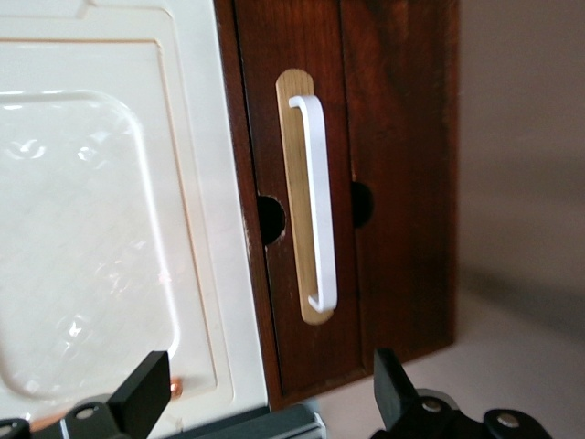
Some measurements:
### Point (510,349) or point (542,42), which one's closer?
(A) point (542,42)
(B) point (510,349)
A

### In the actual world, point (417,305) is how far from point (510,349)?
(A) 3.8 cm
(B) 8.2 cm
B

### Tell me the distance from the viewpoint to point (413,177).
(A) 5.4 cm
(B) 17.0 cm
(C) 9.6 cm
(D) 30.2 cm
D

### depth from camera for point (240,281)
(A) 27.5 cm
(B) 9.9 cm
(C) 16.5 cm
A

### If I drew a straight line from point (86,208) to point (240,281), how long would it be?
(A) 6.4 cm
(B) 11.8 cm
(C) 39.9 cm
(D) 21.7 cm
B

### Estimate the distance from the camera to point (546,115).
(A) 23.5 cm
(B) 34.6 cm
A

### I'm trying to figure out if point (86,208) or point (417,305) is closer to the camera. Which?
(A) point (86,208)
(B) point (417,305)
A

### How distant is point (413,177) from point (542,42)?
(A) 31.5 cm
(B) 12.2 cm
(C) 19.6 cm
(D) 50.5 cm
B

